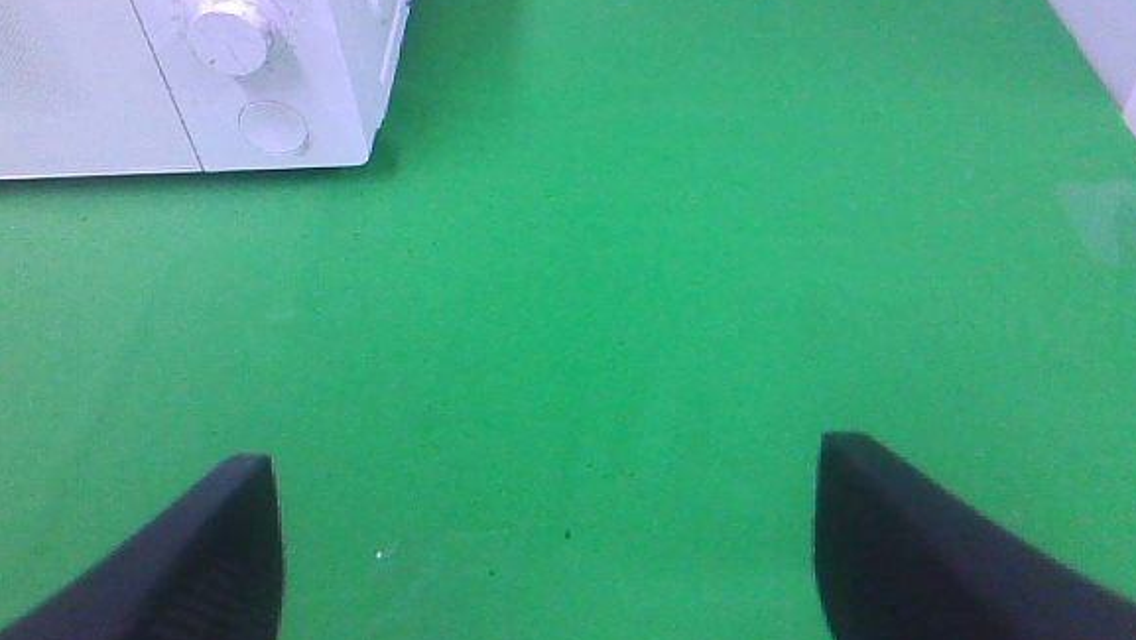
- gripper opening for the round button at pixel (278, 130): 3.5 centimeters
